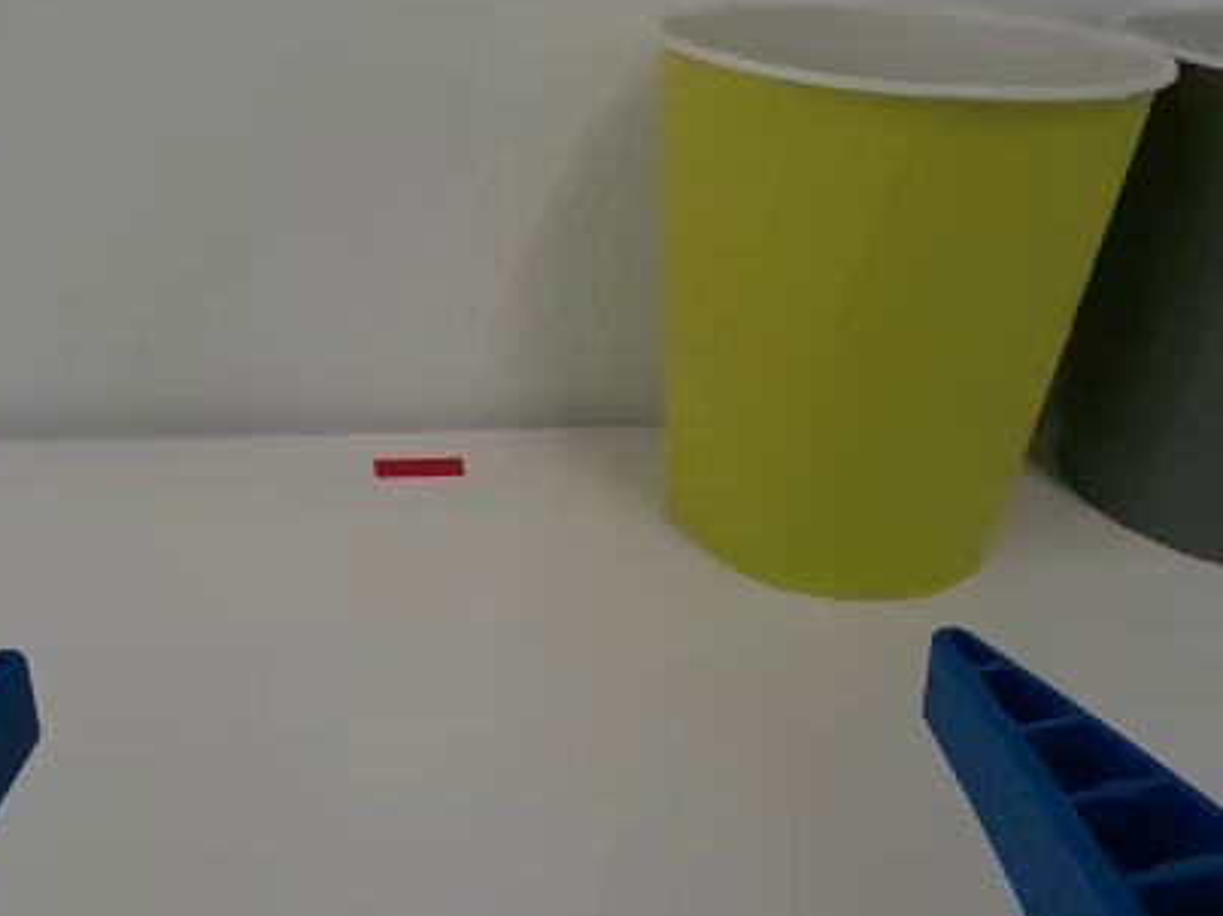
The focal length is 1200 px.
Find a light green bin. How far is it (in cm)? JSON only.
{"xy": [887, 289], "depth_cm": 44.7}
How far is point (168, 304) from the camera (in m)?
0.61
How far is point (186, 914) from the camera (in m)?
0.36
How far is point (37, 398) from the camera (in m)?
0.62
